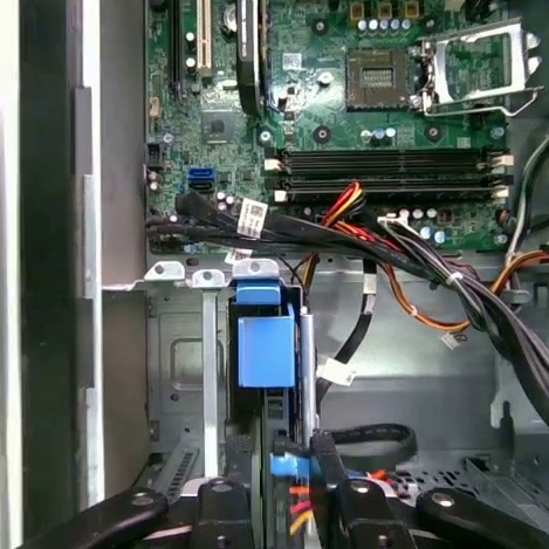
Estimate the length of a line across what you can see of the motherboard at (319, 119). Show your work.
Real size ≈ 24.2 cm
Opposite edges: (148, 119), (506, 119)
Size in pixels = 506 - 148 = 358 px
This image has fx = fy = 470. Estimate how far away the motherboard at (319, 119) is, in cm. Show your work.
Distance = focal length * real size / size in pixels = 470 * 24.2 / 358 = 31.8 cm
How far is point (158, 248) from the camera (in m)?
0.313
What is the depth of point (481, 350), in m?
0.326
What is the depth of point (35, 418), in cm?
15.9
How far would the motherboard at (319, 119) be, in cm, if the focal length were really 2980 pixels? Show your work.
Distance = focal length * real size / size in pixels = 2980 * 24.2 / 358 = 201.4 cm
